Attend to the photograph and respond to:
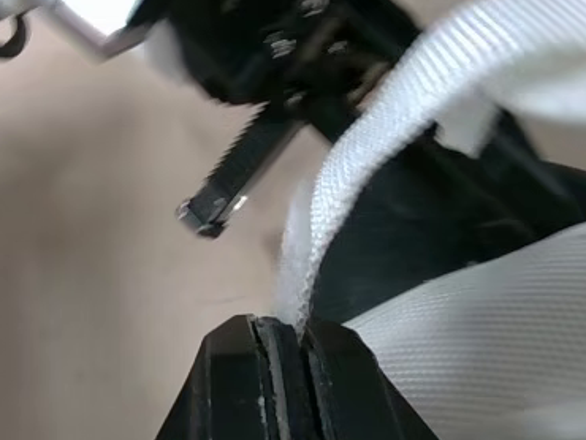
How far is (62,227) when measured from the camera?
0.22m

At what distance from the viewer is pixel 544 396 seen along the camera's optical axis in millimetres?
103

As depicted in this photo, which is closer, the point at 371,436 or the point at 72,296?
the point at 371,436

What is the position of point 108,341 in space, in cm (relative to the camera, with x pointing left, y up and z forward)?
(5.7, -3.7, 18.3)

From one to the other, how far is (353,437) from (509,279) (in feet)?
0.19

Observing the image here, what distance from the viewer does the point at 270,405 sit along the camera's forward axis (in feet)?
0.22

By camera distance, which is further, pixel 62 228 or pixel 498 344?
pixel 62 228

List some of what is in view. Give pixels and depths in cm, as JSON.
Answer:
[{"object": "white webbing strap", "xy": [458, 73], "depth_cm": 9.2}]

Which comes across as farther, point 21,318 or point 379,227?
point 21,318

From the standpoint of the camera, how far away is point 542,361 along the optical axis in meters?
0.10

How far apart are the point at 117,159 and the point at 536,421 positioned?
0.580 feet

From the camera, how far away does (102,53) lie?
96 millimetres

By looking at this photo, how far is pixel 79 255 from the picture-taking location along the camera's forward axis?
20.8 cm

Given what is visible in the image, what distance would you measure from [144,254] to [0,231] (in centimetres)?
7.4

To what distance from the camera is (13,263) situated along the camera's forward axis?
0.22m

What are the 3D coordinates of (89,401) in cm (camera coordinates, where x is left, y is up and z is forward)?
(6.0, -5.3, 17.2)

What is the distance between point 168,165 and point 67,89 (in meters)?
0.09

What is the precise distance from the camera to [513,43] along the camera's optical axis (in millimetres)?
91
